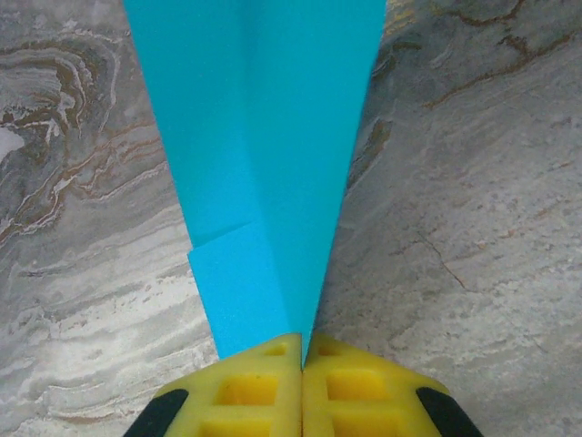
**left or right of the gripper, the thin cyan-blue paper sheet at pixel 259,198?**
Left

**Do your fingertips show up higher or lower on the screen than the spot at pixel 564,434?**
Higher

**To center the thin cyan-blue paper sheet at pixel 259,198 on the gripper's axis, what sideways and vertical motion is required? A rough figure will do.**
1 centimetre to the left, 3 centimetres up

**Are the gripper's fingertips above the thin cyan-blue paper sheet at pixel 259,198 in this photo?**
No

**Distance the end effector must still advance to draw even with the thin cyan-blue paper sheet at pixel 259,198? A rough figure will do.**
4 centimetres

